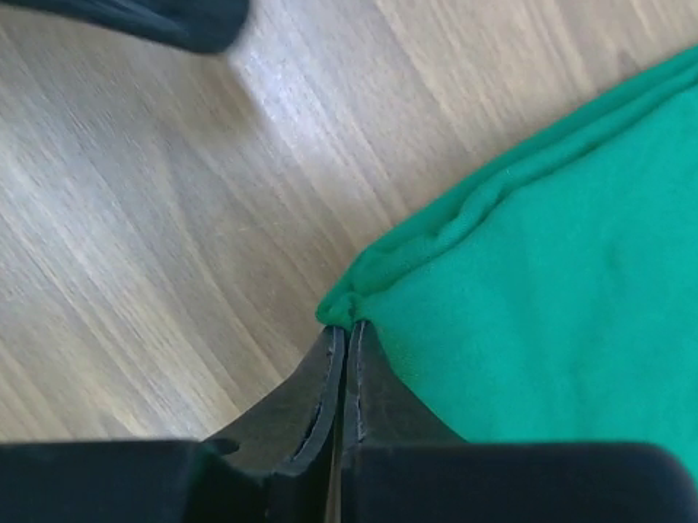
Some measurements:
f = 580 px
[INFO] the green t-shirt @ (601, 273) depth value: 19 cm
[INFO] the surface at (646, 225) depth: 19 cm
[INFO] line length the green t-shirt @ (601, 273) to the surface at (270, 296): 11 cm
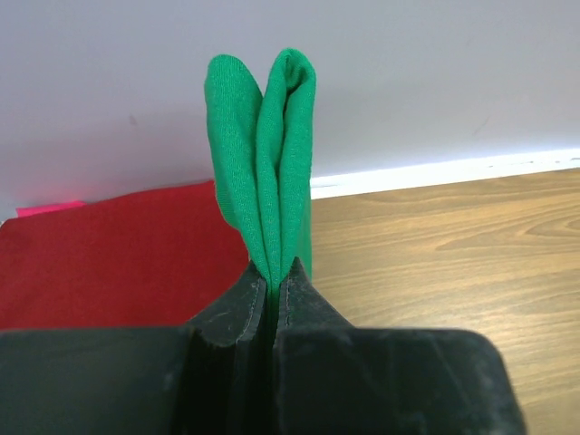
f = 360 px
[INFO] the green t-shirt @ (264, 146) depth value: 12 cm
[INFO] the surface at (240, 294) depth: 10 cm
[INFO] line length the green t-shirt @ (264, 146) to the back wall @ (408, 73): 16 cm
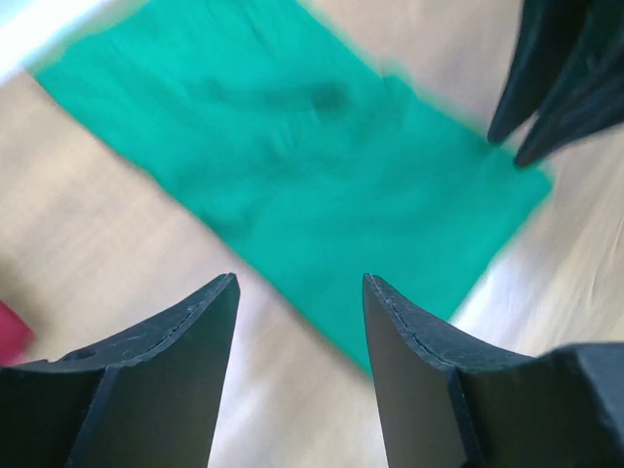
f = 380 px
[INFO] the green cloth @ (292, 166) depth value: 31 cm
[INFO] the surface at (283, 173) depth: 31 cm
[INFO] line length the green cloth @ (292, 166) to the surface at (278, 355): 15 cm
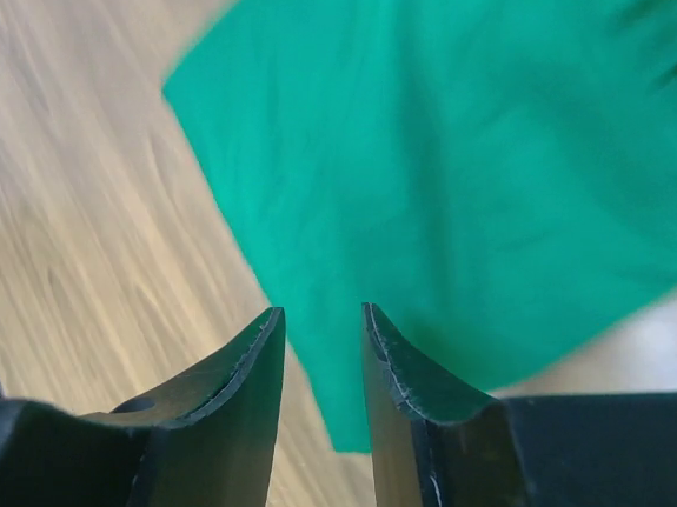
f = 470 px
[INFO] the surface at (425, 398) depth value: 8 cm
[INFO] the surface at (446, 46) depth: 19 cm
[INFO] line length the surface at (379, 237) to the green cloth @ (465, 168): 5 cm
